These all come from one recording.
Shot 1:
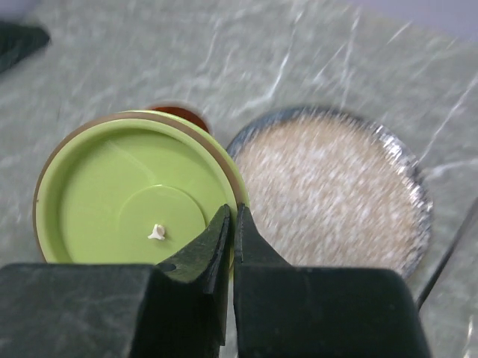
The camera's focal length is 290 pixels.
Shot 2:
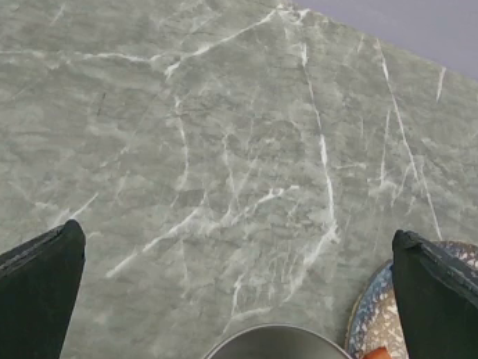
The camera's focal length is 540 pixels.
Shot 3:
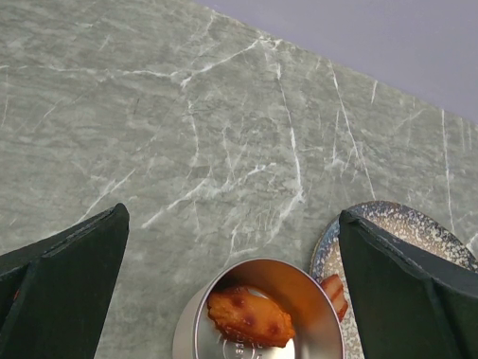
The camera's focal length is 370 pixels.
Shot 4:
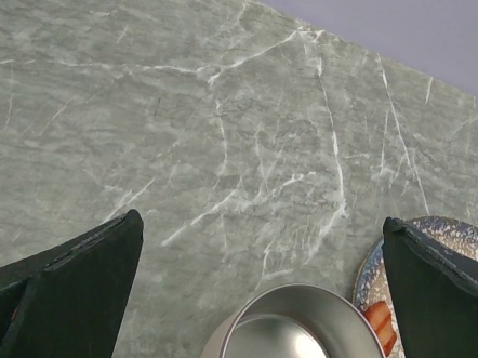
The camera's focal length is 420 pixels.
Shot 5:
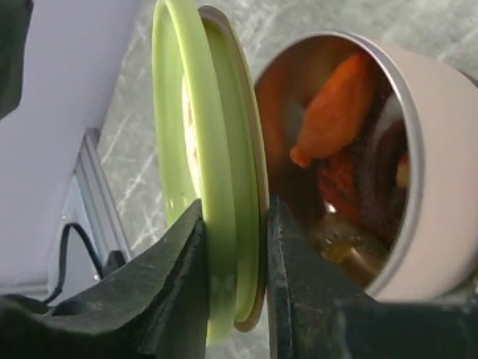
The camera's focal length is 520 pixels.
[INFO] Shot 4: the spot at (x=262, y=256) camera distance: 351 millimetres
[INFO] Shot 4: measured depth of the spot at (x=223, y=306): 319 millimetres
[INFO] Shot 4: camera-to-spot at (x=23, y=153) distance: 325 millimetres
